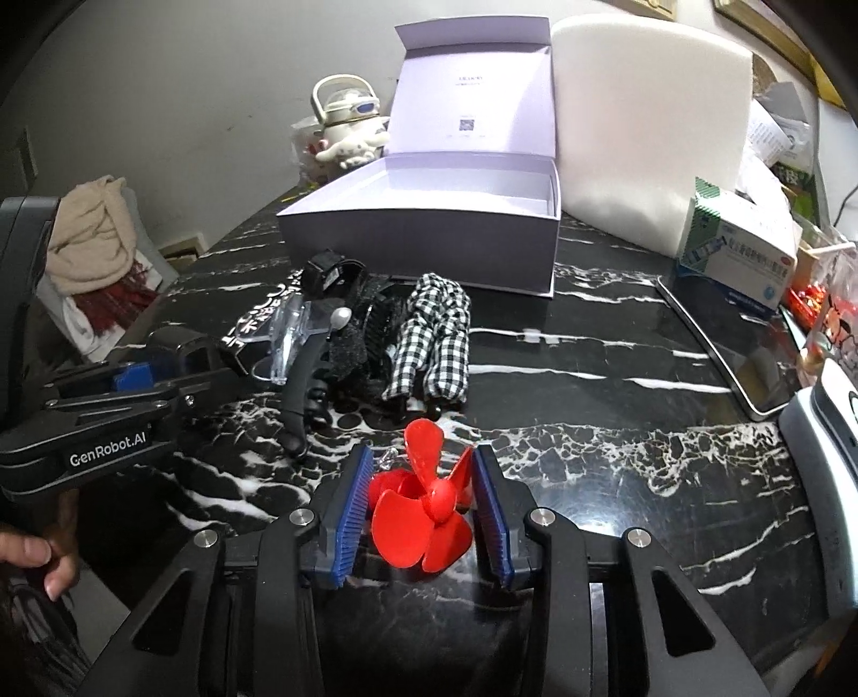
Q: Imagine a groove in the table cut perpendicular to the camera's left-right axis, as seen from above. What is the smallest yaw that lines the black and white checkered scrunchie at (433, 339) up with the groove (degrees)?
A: 15
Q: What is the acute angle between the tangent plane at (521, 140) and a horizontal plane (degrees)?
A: 54
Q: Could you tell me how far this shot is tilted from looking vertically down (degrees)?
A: 47
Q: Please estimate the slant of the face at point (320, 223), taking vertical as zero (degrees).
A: 1
